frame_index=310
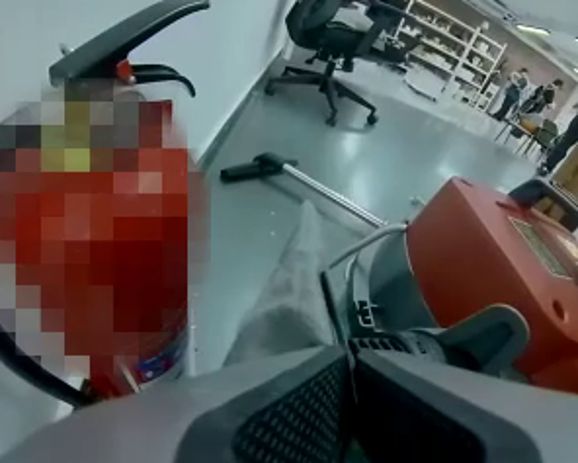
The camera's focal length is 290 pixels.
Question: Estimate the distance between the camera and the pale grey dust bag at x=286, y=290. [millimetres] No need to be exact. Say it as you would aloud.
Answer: one hundred thirty-five millimetres

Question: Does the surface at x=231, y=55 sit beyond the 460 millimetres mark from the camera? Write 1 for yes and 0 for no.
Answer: 1

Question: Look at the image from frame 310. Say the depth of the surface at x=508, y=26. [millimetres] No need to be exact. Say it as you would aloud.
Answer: three thousand four hundred fifty-eight millimetres

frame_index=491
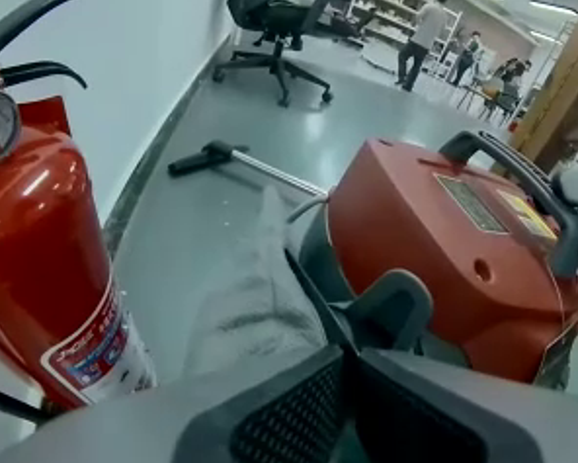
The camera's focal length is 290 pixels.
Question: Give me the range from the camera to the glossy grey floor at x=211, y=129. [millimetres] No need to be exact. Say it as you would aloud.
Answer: one thousand twelve millimetres

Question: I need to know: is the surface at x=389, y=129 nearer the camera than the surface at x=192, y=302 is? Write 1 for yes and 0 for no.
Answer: 0

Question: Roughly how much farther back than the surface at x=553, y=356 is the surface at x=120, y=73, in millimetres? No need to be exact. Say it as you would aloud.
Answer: three hundred forty-five millimetres

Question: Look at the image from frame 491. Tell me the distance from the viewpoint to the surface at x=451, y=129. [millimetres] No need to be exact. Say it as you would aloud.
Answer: two thousand fifty-six millimetres

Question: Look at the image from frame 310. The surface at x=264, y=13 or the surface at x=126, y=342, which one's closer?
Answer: the surface at x=126, y=342

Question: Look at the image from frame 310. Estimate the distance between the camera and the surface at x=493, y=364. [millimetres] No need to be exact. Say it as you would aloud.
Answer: one hundred sixteen millimetres

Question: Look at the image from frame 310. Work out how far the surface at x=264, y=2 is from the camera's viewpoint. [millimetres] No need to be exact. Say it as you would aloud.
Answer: eight hundred forty-six millimetres

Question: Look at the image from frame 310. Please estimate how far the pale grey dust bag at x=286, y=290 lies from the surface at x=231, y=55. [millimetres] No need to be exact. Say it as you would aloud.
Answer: seven hundred seventy-two millimetres

